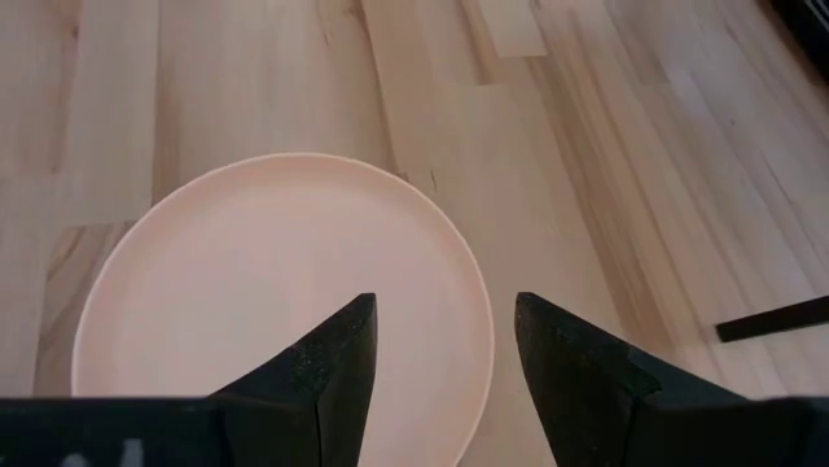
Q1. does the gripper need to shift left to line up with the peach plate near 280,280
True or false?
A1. True.

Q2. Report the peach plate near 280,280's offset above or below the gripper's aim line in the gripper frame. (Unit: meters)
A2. Down: 0.04 m.

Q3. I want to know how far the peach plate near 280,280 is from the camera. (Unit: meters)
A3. 0.22 m.

